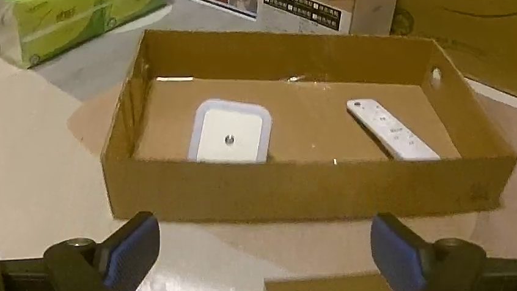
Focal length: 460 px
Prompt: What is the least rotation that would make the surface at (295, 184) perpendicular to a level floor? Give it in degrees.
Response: 1°.

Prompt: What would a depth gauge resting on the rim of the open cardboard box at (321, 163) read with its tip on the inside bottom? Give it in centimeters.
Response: 6.1 cm.

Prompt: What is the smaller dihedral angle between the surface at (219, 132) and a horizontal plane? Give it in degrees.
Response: 35°.

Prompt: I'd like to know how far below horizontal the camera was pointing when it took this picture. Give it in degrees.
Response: 40°.

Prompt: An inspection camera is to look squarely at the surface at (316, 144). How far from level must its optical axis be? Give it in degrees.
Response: 90°.

